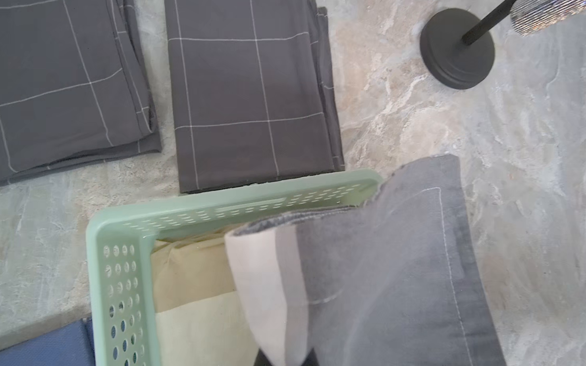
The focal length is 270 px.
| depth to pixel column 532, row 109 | 39.1 centimetres. |
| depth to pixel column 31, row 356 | 23.3 centimetres. |
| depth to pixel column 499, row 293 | 33.8 centimetres. |
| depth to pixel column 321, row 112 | 31.6 centimetres. |
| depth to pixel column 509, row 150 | 37.4 centimetres. |
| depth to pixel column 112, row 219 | 20.2 centimetres. |
